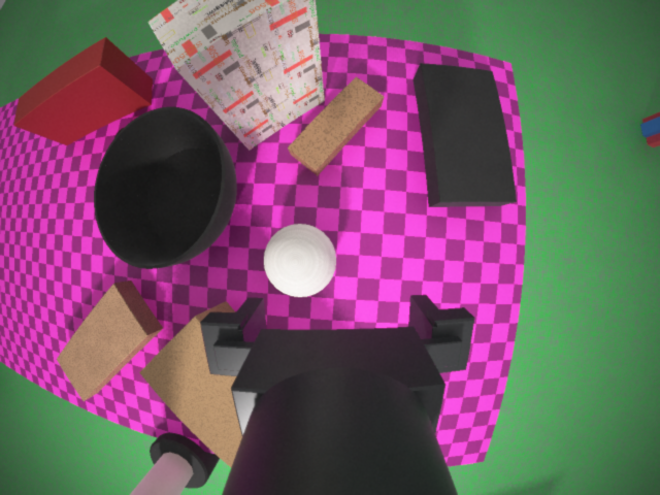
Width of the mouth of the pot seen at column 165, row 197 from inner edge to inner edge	0.146 m
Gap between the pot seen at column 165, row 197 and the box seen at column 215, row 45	0.011 m
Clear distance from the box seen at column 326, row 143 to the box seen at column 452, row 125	0.041 m
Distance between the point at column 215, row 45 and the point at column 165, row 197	0.212 m
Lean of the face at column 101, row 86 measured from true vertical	0°
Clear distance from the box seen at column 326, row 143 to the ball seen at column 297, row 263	0.054 m
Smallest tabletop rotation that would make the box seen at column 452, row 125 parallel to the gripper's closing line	88°
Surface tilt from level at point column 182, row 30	0°
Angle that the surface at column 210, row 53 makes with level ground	90°
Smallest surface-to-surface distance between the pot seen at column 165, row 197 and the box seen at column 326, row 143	0.055 m
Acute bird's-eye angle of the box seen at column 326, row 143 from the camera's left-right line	50°
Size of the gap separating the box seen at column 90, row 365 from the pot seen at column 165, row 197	0.055 m
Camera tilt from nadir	1°
